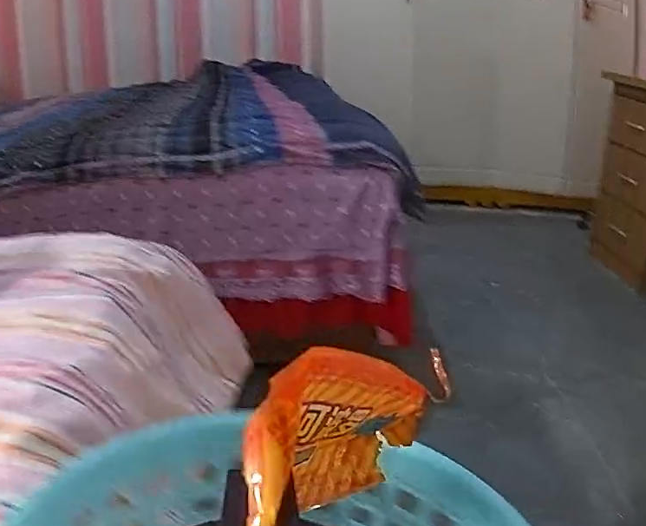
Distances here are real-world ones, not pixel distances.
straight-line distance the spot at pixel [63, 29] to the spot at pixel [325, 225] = 2.43 m
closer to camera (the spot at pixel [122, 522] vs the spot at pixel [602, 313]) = The spot at pixel [122, 522]
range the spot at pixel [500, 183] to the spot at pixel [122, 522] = 2.47 m
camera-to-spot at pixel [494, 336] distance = 1.37 m
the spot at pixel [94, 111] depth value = 1.48 m
